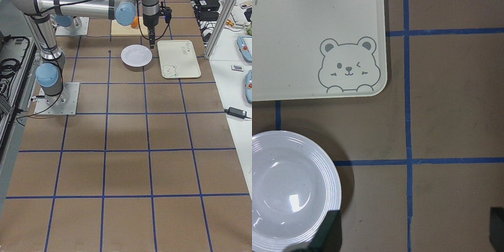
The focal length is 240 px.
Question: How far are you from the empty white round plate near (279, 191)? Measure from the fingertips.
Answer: around 0.378 metres

